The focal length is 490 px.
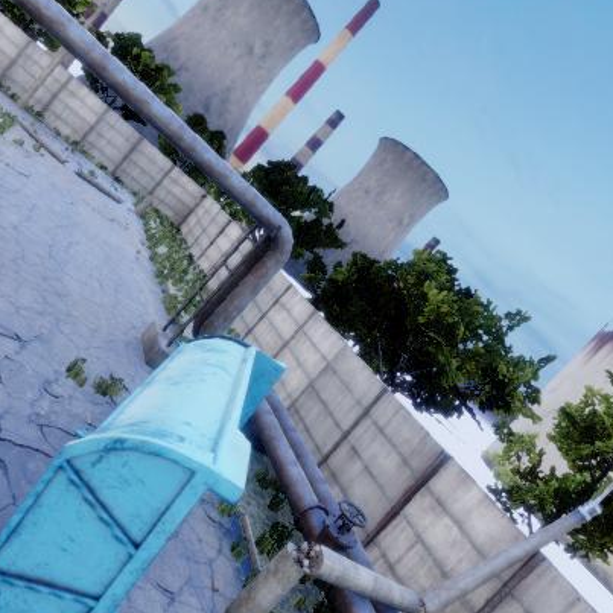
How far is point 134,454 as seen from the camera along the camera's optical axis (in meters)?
4.57

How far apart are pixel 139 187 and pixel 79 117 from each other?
6052 millimetres

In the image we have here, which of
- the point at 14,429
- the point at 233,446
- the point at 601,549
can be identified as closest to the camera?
the point at 233,446

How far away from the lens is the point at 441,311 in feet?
56.8

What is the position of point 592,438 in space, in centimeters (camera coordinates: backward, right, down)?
(-1518, 883, 407)

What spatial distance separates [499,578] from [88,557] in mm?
8339

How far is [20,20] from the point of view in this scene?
3183 centimetres

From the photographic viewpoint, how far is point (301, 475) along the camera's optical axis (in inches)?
431

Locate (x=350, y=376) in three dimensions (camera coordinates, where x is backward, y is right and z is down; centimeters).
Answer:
(-1569, 140, 223)

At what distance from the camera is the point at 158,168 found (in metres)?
36.8

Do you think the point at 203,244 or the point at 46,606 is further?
the point at 203,244

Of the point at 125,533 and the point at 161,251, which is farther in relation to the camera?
the point at 161,251

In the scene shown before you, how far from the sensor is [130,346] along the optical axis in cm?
1321

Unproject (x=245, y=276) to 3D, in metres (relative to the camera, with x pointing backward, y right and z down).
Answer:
(-14.12, -1.78, -0.90)

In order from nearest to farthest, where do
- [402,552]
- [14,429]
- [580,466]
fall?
[14,429], [402,552], [580,466]

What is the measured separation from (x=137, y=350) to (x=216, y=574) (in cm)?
683

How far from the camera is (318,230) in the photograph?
31825mm

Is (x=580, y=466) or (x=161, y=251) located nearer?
(x=580, y=466)

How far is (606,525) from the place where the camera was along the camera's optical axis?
13534 millimetres

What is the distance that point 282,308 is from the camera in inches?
835

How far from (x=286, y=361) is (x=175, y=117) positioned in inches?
404

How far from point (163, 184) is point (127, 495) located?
35893 mm

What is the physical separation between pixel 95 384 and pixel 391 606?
6990mm
